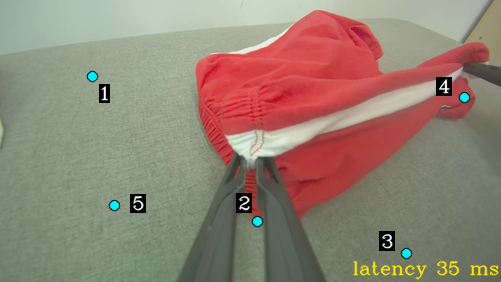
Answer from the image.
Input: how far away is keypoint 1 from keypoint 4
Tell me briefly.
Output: Around 41cm.
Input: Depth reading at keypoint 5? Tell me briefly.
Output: Around 13cm.
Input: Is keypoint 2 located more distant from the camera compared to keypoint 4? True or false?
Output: False.
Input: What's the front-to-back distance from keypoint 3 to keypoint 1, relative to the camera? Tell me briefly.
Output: 8cm more distance.
